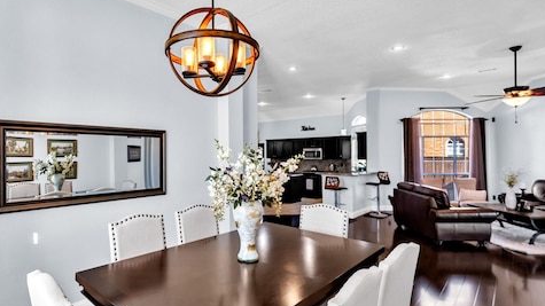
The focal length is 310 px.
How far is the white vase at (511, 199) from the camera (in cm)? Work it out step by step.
Endpoints: (510, 187), (510, 209)
Physical span ~ 33.5 cm
Apparent span = 209 - 187 = 22 px
Distance = focal length * physical span / apparent span = 310 * 33.5 / 22 = 472.0 cm
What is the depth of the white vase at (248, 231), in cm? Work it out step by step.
Endpoints: (248, 202), (248, 263)
Physical span ~ 34.8 cm
Apparent span = 263 - 202 = 61 px
Distance = focal length * physical span / apparent span = 310 * 34.8 / 61 = 176.9 cm
